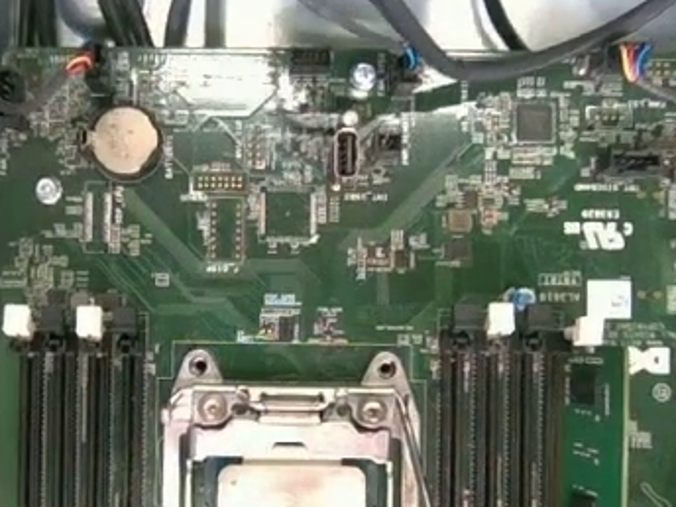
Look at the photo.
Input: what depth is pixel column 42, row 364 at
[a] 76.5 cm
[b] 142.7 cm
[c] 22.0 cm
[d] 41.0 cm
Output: [c]
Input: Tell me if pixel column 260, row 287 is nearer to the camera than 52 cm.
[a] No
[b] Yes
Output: [b]
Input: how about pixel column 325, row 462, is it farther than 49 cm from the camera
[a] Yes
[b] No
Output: [b]
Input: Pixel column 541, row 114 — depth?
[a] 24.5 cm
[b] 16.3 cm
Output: [a]
